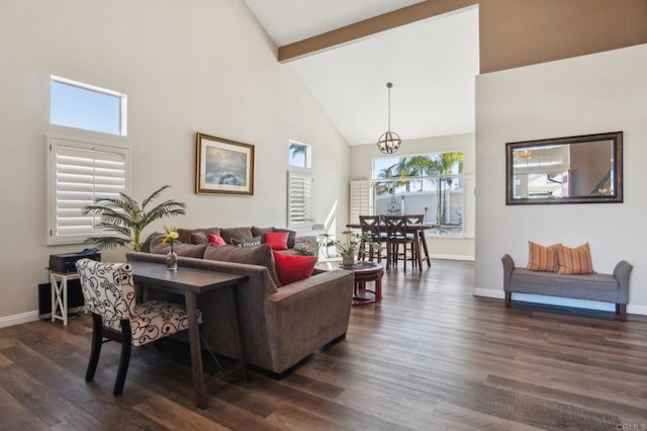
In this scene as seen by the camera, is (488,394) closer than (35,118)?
Yes

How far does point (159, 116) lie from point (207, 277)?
349 centimetres

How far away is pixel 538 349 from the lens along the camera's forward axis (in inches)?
115

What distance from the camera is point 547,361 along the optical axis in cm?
269

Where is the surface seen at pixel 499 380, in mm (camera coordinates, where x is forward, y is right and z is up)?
(2381, 1212, -1135)

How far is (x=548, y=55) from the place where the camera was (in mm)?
4449

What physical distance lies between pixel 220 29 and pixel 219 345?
16.9 ft

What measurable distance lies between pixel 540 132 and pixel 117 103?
5.44 metres

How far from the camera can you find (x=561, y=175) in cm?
433

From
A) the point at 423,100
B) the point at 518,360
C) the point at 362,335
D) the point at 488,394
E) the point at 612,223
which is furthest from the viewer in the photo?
the point at 423,100

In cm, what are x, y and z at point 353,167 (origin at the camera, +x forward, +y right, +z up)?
(962, 83, 133)

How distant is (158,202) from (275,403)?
3674mm

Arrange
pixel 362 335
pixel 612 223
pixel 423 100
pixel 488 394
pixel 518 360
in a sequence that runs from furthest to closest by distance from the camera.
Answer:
pixel 423 100, pixel 612 223, pixel 362 335, pixel 518 360, pixel 488 394

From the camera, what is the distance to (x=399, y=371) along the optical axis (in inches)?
99.6

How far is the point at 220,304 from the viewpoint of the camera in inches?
101

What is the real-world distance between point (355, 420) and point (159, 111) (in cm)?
461

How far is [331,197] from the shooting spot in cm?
872

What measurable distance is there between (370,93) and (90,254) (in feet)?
19.3

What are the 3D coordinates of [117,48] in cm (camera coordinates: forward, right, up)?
(435, -258, 210)

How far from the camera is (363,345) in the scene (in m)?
3.03

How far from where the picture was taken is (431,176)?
8.52 metres

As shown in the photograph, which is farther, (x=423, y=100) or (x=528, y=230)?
(x=423, y=100)

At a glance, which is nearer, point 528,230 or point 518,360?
point 518,360
